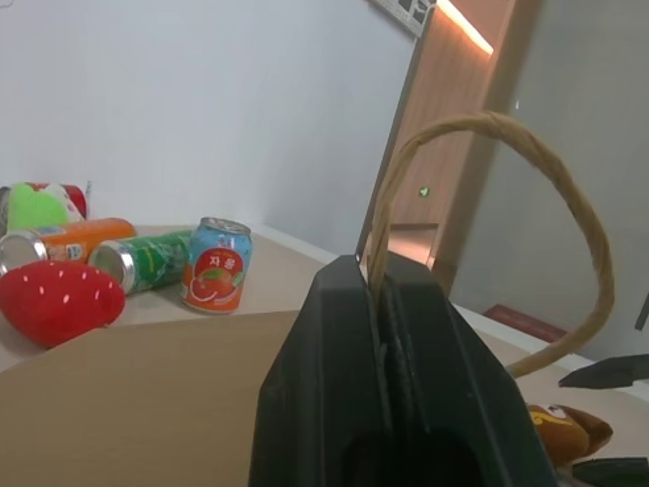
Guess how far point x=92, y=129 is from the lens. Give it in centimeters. 66.0 centimeters.
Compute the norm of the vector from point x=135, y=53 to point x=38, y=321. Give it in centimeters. 44.2 centimeters.
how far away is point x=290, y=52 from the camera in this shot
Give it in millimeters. 929 millimeters.
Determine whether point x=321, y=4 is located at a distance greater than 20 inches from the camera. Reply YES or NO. YES.
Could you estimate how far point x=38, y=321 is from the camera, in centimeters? 36.1 centimeters.
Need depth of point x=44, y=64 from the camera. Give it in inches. 23.1 inches.
